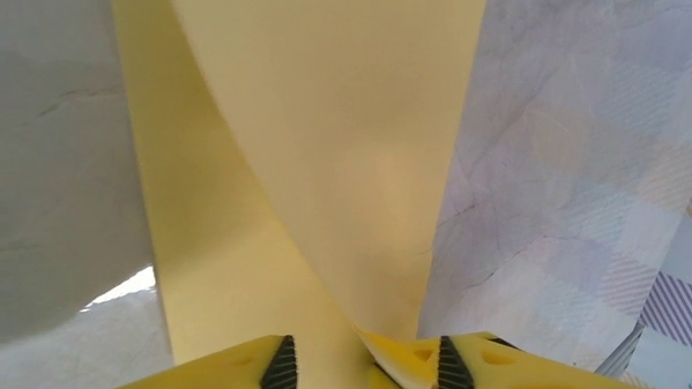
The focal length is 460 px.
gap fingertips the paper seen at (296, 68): 6.6 centimetres.
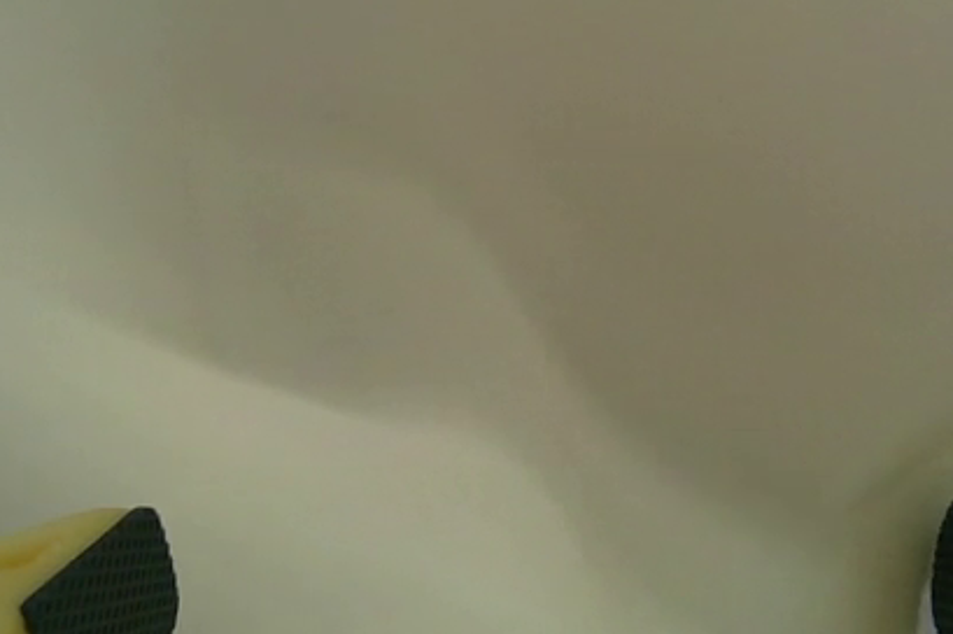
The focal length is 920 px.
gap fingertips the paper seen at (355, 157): 4.5 centimetres.
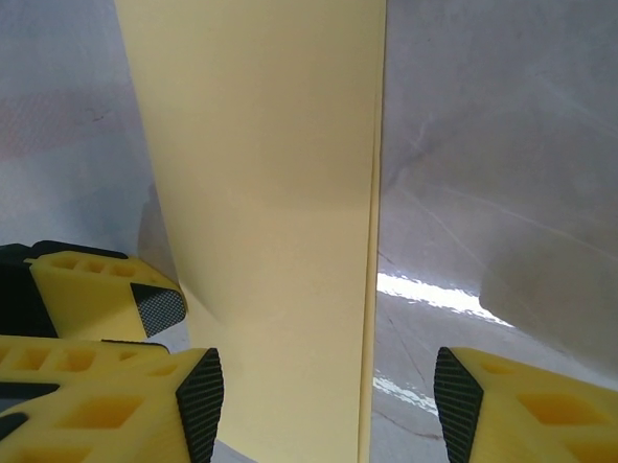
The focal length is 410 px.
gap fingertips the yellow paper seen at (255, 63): 8.3 centimetres.
